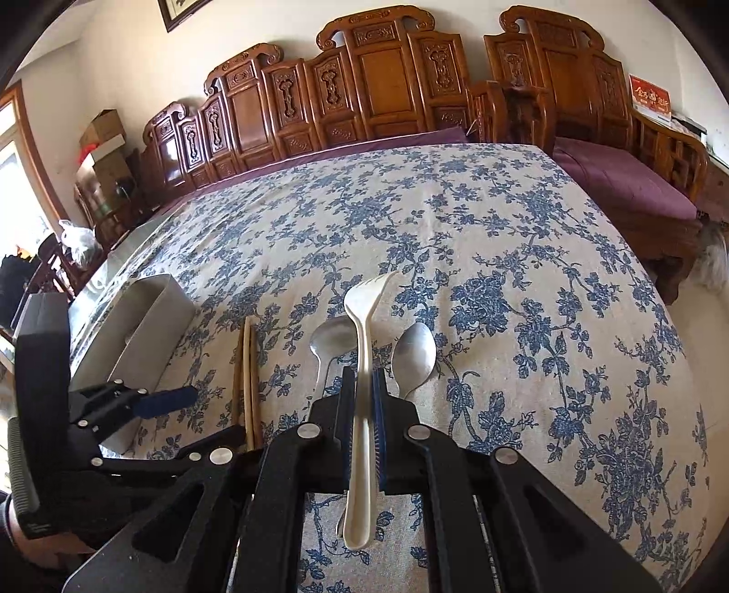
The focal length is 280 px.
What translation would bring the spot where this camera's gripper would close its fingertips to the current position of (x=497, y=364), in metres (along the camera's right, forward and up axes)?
(0.089, 0.042, -0.001)

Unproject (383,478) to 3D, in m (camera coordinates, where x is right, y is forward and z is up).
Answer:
(0.006, 0.066, -0.046)

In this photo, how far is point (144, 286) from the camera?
297 millimetres

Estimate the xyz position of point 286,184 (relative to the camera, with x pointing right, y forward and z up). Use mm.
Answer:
(-155, 516, 251)

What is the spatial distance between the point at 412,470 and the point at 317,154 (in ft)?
4.068

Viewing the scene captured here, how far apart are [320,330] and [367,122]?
114.2 centimetres

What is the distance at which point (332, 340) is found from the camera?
217 millimetres

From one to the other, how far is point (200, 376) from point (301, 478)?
0.209 m

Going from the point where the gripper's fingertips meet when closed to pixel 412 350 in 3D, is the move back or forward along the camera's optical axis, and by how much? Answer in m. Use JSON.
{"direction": "forward", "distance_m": 0.055}

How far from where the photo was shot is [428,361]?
17.8 centimetres

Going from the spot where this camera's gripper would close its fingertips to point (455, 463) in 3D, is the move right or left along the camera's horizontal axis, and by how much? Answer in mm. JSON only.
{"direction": "right", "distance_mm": 24}

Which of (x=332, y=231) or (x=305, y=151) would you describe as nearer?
(x=332, y=231)

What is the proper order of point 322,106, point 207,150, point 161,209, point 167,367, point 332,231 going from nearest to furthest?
point 167,367 → point 332,231 → point 322,106 → point 207,150 → point 161,209

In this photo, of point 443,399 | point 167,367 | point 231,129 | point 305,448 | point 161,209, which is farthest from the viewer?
point 161,209

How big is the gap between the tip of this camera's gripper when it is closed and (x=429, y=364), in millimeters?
64

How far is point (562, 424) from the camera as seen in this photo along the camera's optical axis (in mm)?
129

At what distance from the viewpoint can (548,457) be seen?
0.119 meters

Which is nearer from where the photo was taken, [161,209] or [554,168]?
[554,168]

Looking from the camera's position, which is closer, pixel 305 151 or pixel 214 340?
pixel 214 340

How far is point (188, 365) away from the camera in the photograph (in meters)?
0.237

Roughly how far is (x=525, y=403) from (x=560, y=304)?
0.095 meters

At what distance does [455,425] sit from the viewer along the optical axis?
151 millimetres

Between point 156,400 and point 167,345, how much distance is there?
10.4 centimetres

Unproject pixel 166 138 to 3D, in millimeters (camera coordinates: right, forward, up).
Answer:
(-1280, 1243, 1101)

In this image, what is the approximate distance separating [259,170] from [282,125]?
0.832ft

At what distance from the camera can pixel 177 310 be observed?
26.3 centimetres

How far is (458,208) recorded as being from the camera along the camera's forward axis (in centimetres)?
31.1
